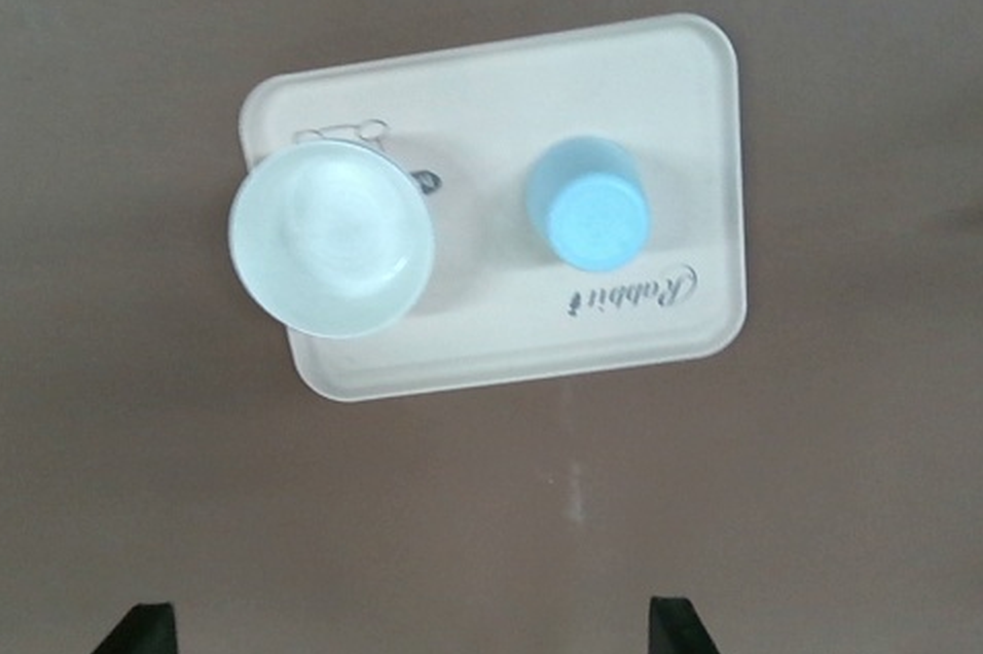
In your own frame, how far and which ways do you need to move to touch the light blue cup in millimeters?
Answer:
74 millimetres to the right, 99 millimetres up and 270 millimetres forward
